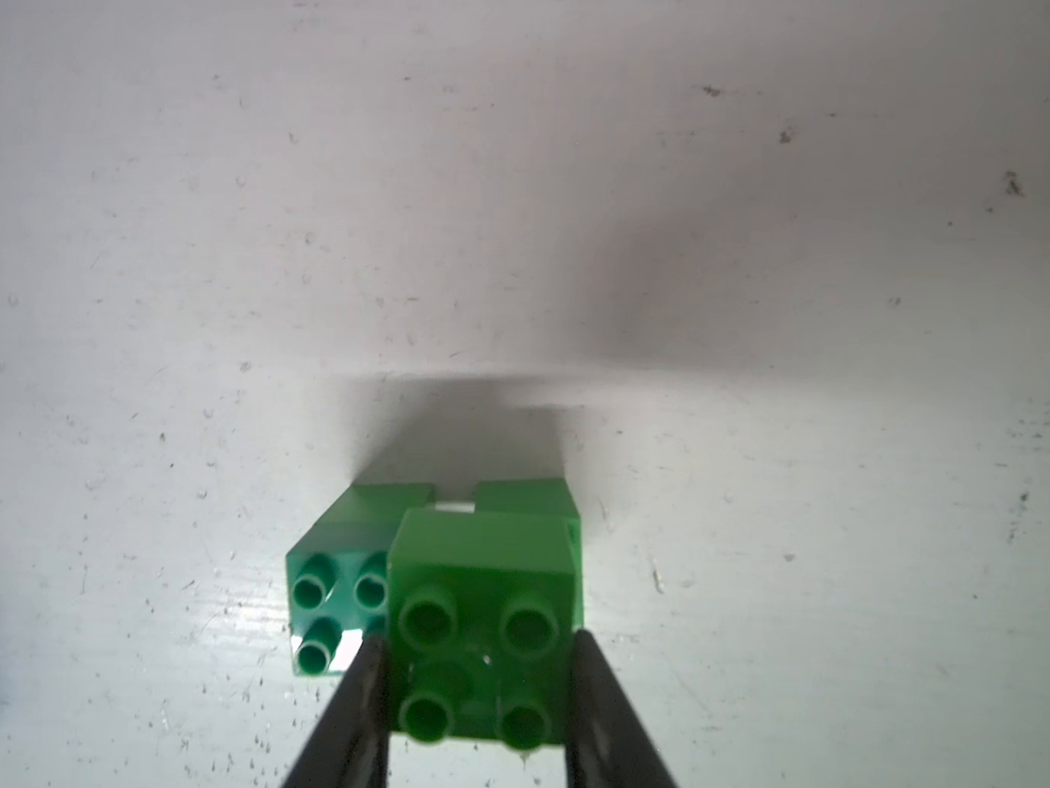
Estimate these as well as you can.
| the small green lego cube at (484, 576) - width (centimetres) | 2.9 |
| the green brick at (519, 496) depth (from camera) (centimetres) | 17.4 |
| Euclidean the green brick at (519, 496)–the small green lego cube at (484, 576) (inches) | 3.6 |
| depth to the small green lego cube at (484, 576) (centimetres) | 8.5 |
